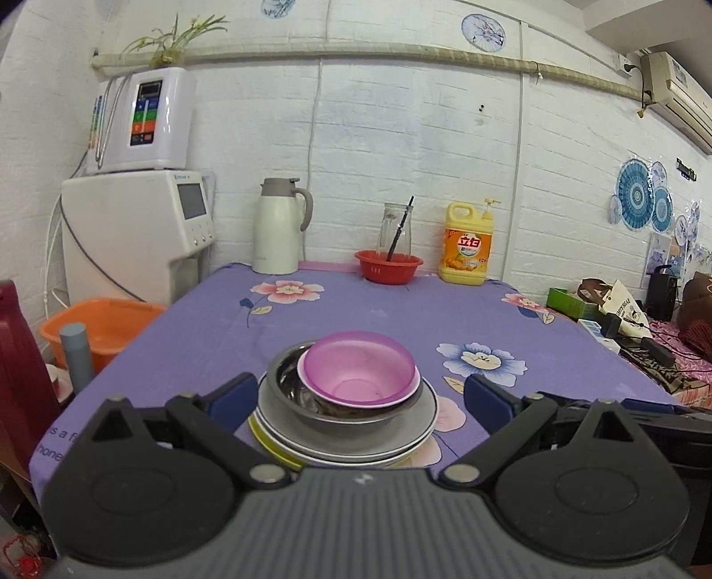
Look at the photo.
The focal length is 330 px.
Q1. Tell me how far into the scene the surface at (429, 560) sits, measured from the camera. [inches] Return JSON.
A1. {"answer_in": 1.5}

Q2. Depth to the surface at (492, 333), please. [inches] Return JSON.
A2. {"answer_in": 23.2}

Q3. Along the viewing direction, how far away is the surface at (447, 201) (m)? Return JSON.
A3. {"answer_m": 0.985}

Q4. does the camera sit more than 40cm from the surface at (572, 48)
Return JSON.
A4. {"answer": true}

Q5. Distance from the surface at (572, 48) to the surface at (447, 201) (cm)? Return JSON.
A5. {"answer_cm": 87.4}

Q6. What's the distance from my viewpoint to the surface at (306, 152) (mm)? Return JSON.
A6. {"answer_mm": 898}

